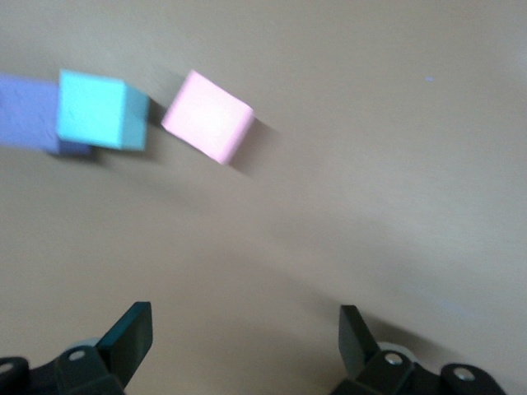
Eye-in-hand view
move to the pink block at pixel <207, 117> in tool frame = left by 0.045 m; up by 0.128 m; forward by 0.145 m
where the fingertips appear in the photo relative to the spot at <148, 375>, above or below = above
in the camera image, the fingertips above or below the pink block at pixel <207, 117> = below
